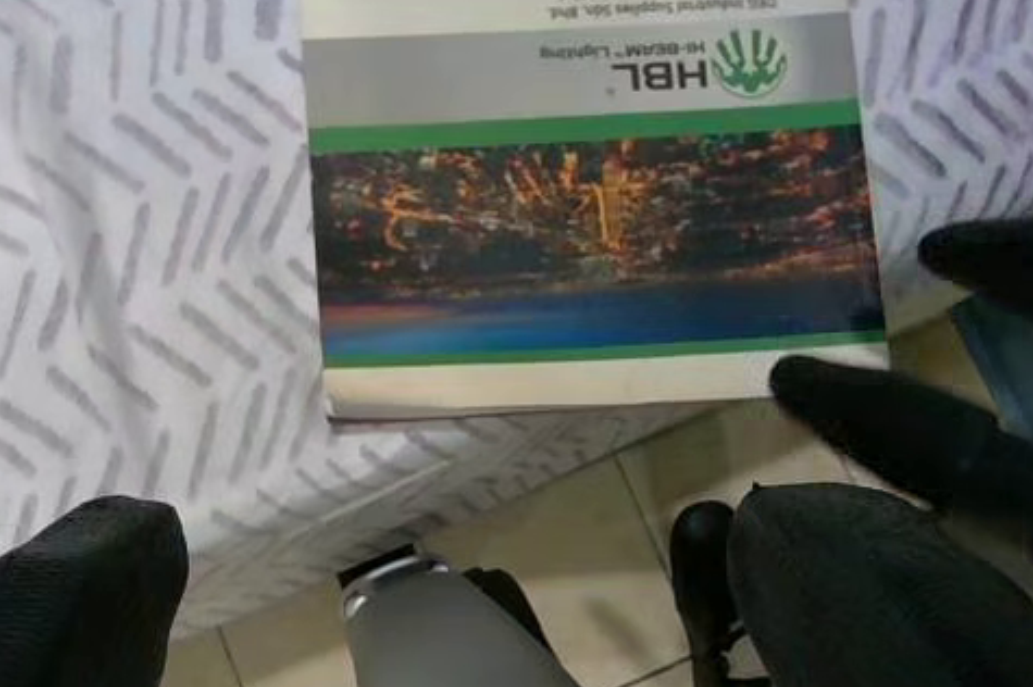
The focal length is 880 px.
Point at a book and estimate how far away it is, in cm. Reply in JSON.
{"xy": [592, 175], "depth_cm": 30.1}
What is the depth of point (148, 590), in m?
0.09
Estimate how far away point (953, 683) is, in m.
0.06
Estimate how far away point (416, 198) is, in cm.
29.8
